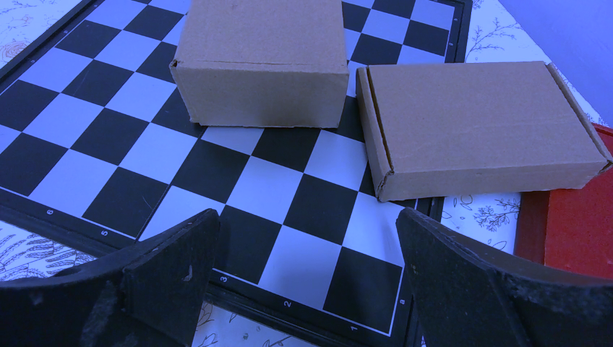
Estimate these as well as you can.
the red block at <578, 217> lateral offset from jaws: 16.3 centimetres to the right.
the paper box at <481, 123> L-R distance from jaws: 10.3 centimetres to the right.
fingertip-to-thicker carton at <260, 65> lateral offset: 2.5 centimetres to the left.
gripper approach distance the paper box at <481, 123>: 6.1 centimetres.
